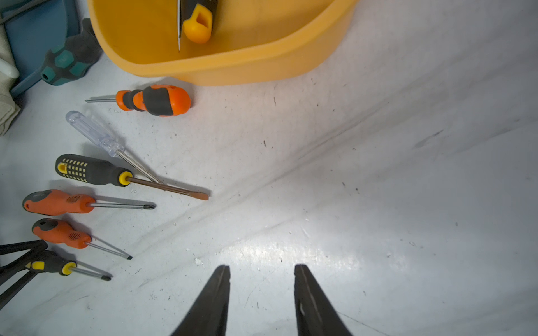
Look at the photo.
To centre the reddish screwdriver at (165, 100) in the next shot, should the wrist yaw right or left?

Left.

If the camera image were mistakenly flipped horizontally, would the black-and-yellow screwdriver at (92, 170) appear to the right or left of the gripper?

Right.

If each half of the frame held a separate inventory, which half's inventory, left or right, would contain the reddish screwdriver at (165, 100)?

Left.

